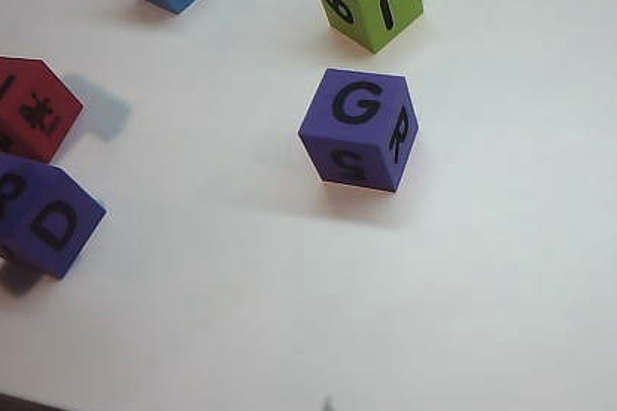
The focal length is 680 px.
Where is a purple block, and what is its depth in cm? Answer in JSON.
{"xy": [358, 131], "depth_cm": 38.1}
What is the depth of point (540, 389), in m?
0.338
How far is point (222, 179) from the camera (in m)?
0.443
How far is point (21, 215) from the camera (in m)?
0.389
